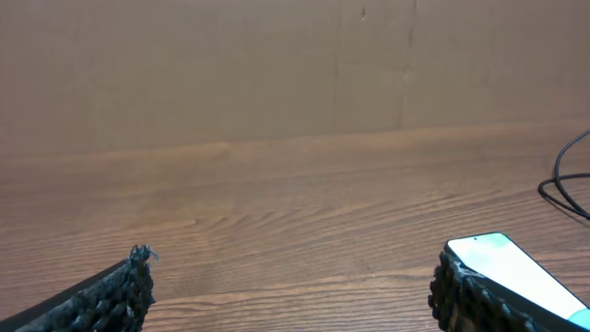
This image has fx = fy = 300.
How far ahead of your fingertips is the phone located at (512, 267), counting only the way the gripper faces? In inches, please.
6.2

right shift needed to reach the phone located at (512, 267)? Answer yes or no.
Yes.

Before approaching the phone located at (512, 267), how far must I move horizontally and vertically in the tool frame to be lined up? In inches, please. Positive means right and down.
(8.8, 6.1)

